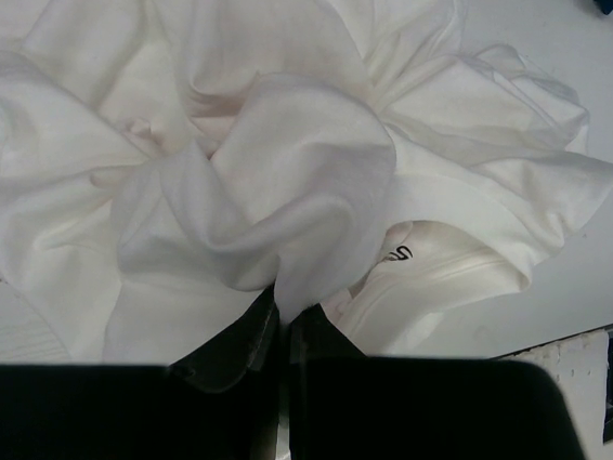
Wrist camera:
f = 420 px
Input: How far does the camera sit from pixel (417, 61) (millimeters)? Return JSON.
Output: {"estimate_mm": 288}
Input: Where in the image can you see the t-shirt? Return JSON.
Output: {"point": [286, 184]}
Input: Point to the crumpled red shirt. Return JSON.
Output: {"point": null}
